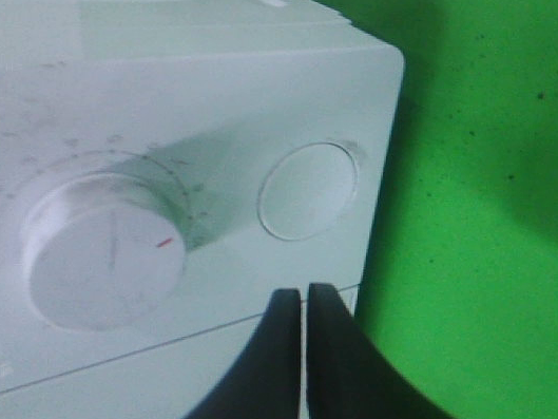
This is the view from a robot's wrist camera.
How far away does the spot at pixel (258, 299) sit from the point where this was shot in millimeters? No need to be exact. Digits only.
179
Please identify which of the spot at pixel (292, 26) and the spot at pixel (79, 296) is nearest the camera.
spot at pixel (79, 296)
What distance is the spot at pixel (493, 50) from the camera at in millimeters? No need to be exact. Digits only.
146
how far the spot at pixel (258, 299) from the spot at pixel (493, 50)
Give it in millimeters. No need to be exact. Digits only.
106
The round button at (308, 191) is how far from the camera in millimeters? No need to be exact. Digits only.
163
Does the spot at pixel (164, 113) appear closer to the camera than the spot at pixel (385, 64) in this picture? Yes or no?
yes
